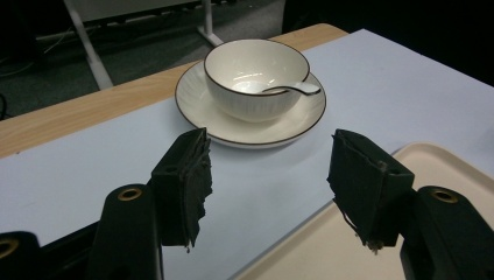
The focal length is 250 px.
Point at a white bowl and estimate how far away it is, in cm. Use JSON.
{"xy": [251, 65], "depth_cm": 32.0}
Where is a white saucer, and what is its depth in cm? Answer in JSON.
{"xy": [237, 133], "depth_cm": 28.6}
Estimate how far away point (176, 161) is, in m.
0.077
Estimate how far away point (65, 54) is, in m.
1.590
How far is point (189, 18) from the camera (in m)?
1.998
